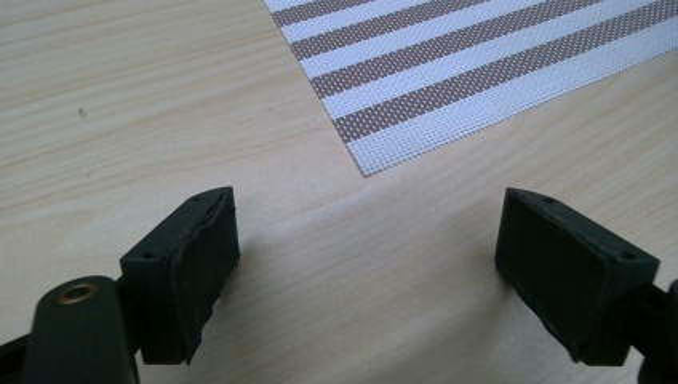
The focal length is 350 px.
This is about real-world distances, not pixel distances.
Q1. how far away is the point at [21, 29] from the point at [90, 172]
No need to be exact. Say it as you would aloud.
A1. ninety millimetres

Q2. How far off is the point at [442, 104] from whoever took this picture? No need to be exact. Say it as you would aloud.
A2. one hundred thirty-one millimetres

Q3. Please tell me the depth of the point at [99, 21] as seen from the camera. No need to be exact. Say it as you would aloud.
A3. one hundred fifty-four millimetres

